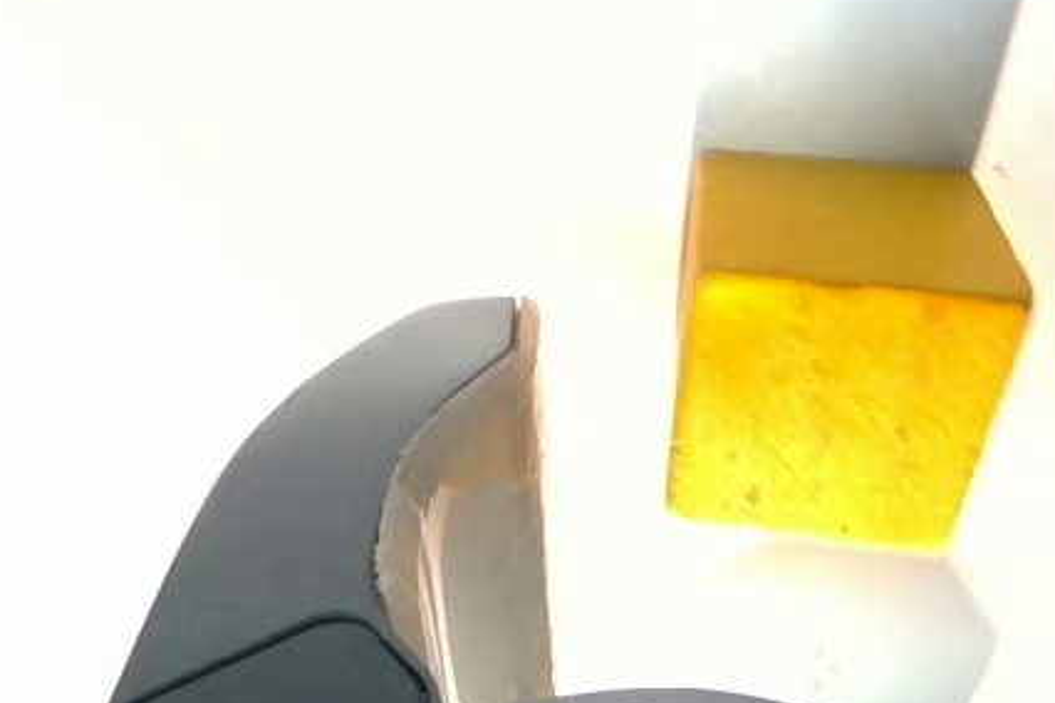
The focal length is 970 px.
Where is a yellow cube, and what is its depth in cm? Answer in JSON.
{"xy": [853, 293], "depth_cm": 10.9}
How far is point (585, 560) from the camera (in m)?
0.197
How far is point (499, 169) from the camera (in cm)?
15.1
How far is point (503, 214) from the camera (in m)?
0.155
